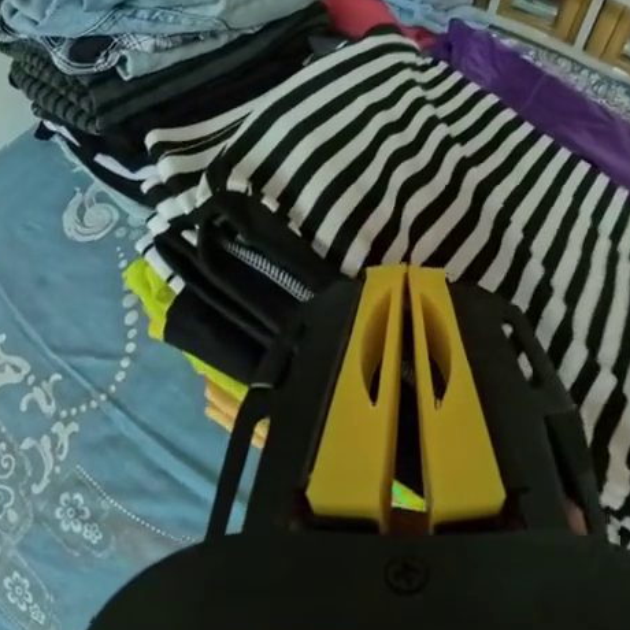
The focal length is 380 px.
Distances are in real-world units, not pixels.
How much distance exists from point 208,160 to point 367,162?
86 mm

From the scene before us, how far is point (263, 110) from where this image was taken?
202mm

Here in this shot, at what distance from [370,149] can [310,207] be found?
0.181 feet

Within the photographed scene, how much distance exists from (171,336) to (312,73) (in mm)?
177

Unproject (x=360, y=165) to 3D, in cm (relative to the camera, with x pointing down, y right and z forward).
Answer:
(-8.1, 2.3, 19.8)

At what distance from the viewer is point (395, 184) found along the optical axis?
0.656ft

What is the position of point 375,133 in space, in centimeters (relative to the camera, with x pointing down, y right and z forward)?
(-10.7, 3.2, 20.8)

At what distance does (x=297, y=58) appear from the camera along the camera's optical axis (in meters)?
0.44

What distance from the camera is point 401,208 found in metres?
0.20

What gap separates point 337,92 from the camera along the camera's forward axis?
0.21 metres

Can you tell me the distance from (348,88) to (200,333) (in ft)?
0.56

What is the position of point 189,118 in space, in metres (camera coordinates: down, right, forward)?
(-0.187, -0.132, 0.345)

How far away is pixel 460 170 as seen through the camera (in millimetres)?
218

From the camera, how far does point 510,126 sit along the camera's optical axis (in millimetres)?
243

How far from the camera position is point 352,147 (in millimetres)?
201

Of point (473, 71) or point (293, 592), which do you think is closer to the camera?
point (293, 592)

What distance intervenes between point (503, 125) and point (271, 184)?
0.19 meters

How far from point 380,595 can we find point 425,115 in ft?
0.85

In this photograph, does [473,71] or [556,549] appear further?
[473,71]

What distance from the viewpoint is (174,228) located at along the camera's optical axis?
0.18 meters
